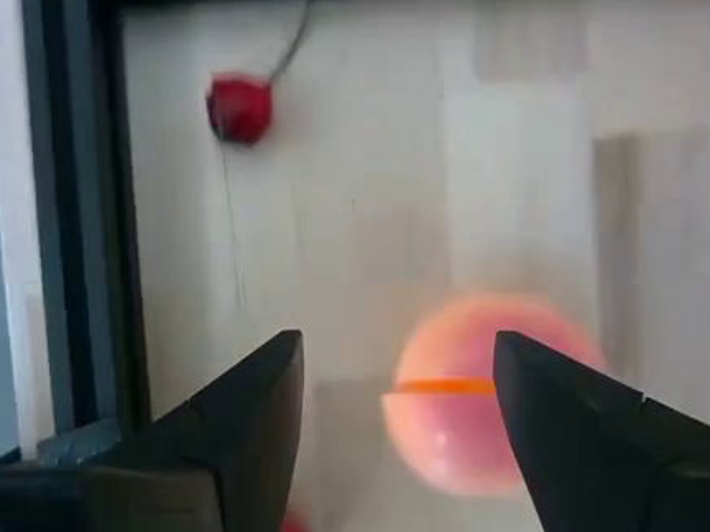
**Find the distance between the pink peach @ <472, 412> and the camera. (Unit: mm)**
125 mm.

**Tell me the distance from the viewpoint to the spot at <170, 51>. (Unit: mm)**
164 mm or so.

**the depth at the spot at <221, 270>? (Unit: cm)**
Somewhere near 16.7 cm.

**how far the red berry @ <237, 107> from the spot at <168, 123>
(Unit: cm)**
Straight line: 3.1 cm.

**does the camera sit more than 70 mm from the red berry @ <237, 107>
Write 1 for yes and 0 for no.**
1

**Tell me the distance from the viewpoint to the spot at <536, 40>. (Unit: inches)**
Maybe 6.2 in.

